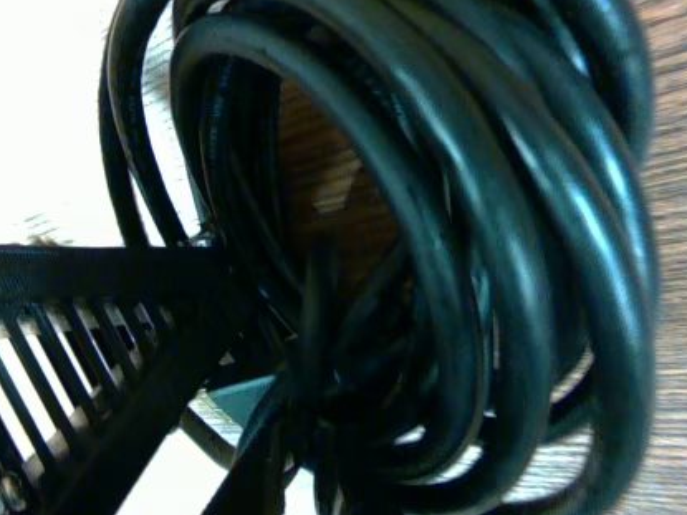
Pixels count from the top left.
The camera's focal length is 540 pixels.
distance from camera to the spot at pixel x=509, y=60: 2.7 in
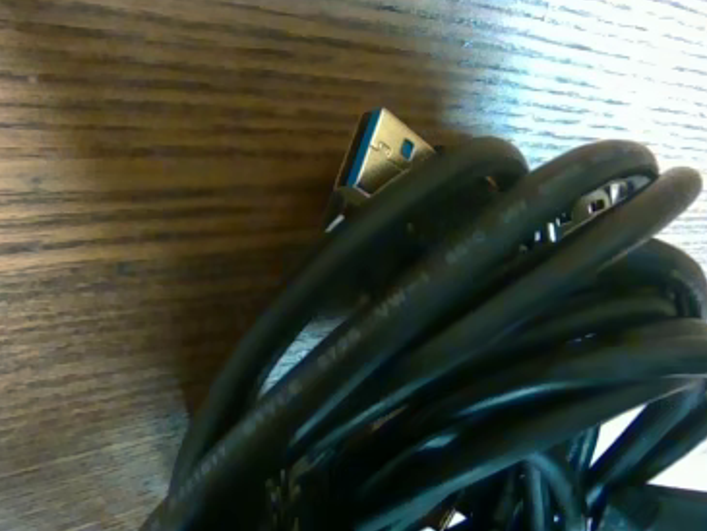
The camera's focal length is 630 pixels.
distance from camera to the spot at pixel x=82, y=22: 2.6 in
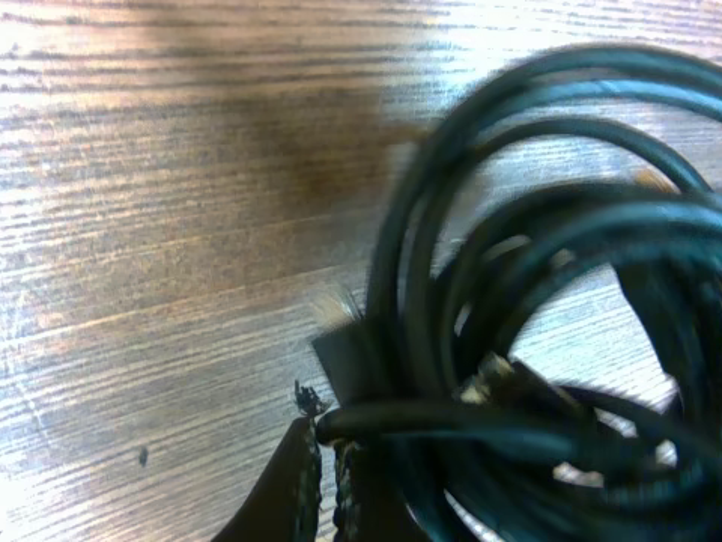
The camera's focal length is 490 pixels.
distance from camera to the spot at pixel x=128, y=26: 3.7 in
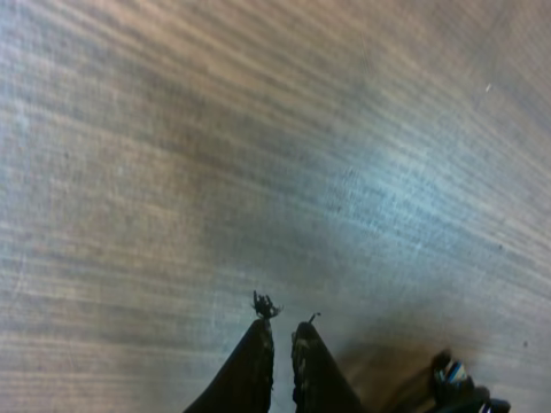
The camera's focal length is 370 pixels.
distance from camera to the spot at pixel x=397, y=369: 7.3 in
